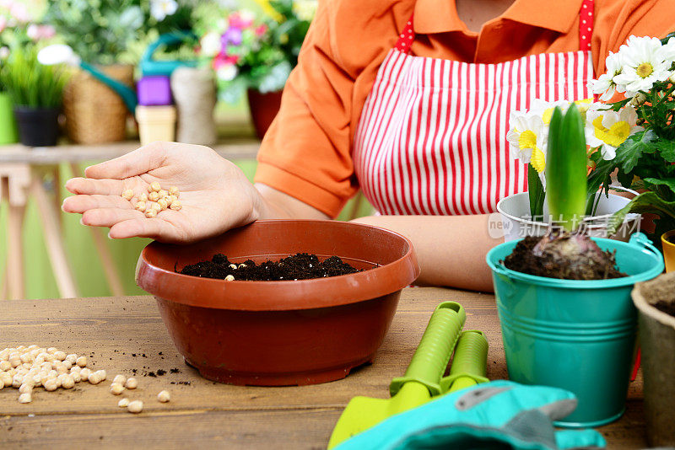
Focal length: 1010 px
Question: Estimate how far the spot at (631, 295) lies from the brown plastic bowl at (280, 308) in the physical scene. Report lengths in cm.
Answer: ~28.5 cm

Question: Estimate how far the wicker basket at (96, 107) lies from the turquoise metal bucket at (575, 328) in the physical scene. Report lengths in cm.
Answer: ~162.0 cm

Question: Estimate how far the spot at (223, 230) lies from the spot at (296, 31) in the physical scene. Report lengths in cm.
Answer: ~120.5 cm

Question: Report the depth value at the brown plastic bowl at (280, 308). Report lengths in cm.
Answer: ~85.4 cm

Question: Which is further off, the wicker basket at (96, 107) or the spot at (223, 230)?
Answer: The wicker basket at (96, 107)

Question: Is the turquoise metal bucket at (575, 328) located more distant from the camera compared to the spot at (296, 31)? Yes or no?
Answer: No

